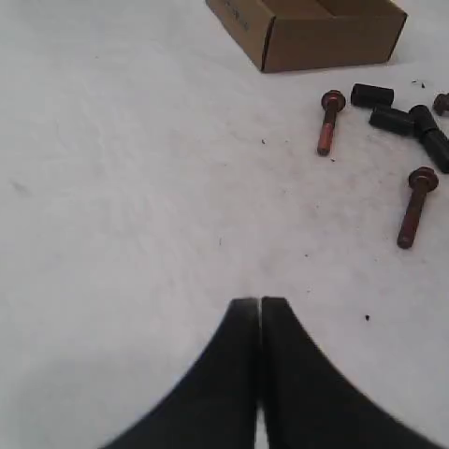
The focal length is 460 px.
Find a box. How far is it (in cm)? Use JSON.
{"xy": [315, 42], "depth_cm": 38.8}
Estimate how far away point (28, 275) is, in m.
0.226
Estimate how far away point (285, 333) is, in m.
0.095
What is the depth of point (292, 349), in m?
0.089
